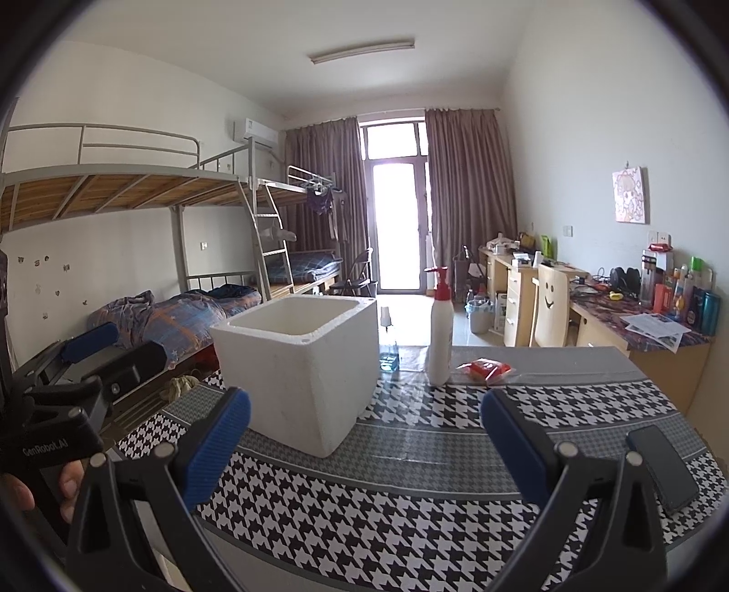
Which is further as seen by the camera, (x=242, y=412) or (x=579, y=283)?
(x=579, y=283)

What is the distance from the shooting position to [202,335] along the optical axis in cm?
128.4

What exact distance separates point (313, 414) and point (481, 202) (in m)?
3.798

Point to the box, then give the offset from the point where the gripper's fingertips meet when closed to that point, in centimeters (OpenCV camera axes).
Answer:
[296,369], offset (-7.0, 2.3, 14.3)

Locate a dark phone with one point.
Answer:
[663, 467]

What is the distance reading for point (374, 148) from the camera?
143.17 inches

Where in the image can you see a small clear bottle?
(388, 346)

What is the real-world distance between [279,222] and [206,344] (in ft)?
3.867

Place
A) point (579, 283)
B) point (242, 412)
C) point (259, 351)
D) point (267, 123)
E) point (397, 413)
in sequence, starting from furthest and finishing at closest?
1. point (267, 123)
2. point (579, 283)
3. point (397, 413)
4. point (259, 351)
5. point (242, 412)

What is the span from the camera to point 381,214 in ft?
12.683

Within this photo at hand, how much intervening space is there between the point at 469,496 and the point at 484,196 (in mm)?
3833

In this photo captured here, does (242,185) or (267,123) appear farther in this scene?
(267,123)

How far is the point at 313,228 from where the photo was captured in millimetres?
3990

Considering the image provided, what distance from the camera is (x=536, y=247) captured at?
2.554 m

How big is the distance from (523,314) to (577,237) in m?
0.793

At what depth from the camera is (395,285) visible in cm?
410.9

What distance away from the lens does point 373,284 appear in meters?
3.587

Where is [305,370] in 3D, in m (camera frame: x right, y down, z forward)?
(-0.058, 0.059, 0.268)

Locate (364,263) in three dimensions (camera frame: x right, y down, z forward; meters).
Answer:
(-0.002, -0.547, 3.251)

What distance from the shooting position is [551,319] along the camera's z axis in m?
1.063
